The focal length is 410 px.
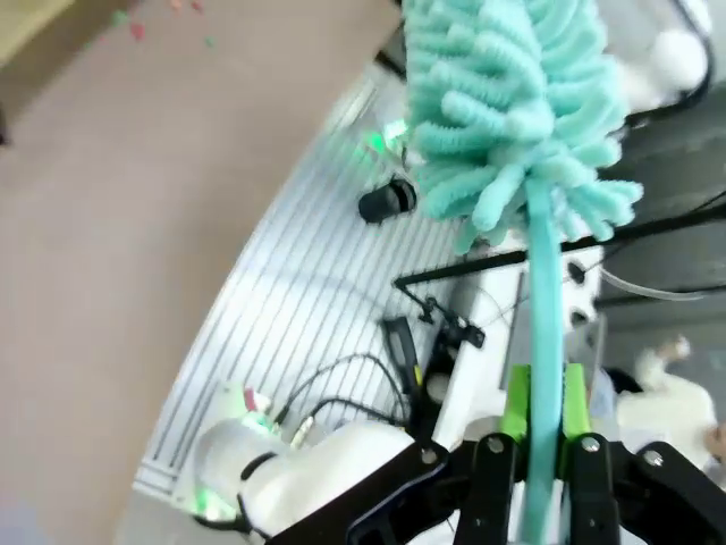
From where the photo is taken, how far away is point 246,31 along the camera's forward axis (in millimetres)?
573

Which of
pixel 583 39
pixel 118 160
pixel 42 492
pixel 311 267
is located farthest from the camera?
pixel 311 267

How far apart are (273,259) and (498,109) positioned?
0.604 meters

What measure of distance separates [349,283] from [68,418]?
545mm

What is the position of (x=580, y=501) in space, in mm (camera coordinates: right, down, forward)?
(47, 46, 75)

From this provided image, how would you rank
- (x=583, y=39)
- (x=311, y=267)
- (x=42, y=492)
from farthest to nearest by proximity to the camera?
(x=311, y=267) > (x=42, y=492) > (x=583, y=39)

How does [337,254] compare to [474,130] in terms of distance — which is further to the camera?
[337,254]

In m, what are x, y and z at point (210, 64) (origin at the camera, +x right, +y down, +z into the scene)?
(-0.251, -0.357, 0.535)

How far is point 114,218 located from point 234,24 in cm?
39.1

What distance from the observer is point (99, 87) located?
0.422 meters

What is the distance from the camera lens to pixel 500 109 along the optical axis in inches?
4.86

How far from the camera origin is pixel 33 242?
367 millimetres

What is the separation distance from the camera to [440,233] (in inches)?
39.99

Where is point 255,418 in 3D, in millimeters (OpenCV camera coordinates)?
(-181, 196, 605)

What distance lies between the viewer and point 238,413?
1.942ft

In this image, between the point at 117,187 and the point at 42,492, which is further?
the point at 117,187

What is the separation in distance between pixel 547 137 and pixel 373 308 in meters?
0.700

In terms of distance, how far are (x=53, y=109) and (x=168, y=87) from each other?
17.6cm

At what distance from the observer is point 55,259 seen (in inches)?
15.30

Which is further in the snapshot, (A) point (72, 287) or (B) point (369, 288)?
(B) point (369, 288)

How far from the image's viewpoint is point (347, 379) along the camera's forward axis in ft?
2.440

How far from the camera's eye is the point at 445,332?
2.980ft

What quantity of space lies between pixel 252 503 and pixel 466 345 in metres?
0.590
